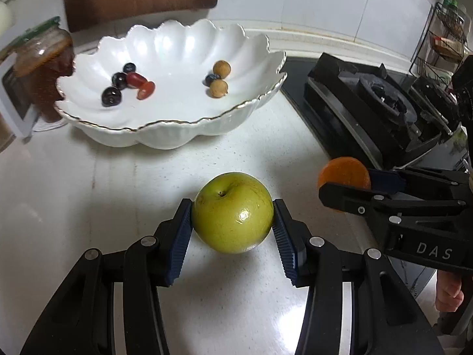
**Is the green apple farther from the camera than the white scalloped bowl, or is it the other way around?**
white scalloped bowl

**is the green apple thinner than 0.02 m across**
No

